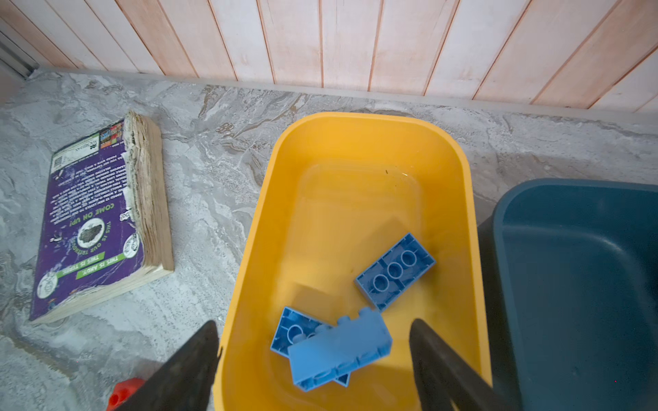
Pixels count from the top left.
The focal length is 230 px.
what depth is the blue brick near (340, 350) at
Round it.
0.15 m.

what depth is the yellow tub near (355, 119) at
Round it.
0.21 m.

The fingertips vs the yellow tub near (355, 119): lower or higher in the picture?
Lower.

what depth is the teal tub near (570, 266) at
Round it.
0.20 m.

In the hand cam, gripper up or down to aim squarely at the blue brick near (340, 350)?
Down.

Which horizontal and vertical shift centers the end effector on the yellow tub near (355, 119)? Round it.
Right 0.04 m; up 0.06 m.

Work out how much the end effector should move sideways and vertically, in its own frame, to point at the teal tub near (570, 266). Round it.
Right 0.23 m; down 0.05 m.

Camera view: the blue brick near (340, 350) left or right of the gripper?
Right.

